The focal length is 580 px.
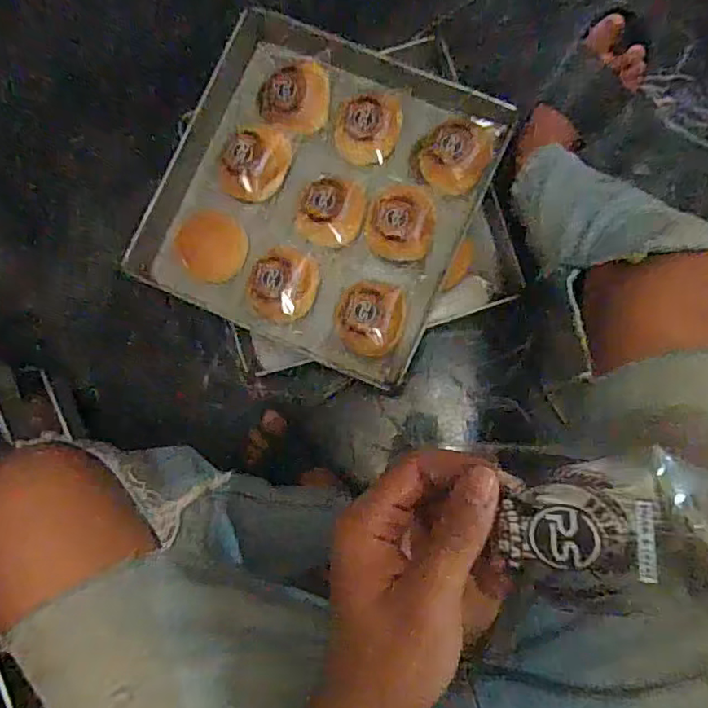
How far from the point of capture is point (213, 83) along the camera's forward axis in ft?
2.662

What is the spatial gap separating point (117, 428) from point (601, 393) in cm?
67.0

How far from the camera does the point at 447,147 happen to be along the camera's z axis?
2.553ft

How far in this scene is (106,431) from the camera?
824 mm

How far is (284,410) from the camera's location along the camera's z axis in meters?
0.834

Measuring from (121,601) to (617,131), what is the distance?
0.785m

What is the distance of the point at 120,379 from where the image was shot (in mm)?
829

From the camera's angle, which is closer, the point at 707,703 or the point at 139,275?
the point at 707,703

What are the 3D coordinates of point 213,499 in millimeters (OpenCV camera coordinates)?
(-114, 118, 465)

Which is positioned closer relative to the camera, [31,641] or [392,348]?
[31,641]

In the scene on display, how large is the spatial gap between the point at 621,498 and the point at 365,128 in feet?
2.252

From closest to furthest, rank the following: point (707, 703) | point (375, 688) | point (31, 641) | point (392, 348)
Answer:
1. point (375, 688)
2. point (707, 703)
3. point (31, 641)
4. point (392, 348)

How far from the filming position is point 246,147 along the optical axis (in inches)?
31.26

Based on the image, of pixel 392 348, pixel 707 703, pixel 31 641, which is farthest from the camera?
pixel 392 348

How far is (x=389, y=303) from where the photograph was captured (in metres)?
0.760

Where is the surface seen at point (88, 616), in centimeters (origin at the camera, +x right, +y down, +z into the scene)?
(-17.1, 16.9, 37.1)

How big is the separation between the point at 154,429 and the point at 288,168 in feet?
1.394

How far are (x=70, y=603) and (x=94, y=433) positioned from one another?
479 mm

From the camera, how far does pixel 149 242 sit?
807mm

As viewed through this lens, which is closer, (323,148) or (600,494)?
(600,494)

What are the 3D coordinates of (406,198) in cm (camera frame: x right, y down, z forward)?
(7.0, -20.8, 77.6)

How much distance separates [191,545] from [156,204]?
528 mm

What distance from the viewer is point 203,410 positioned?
885 mm
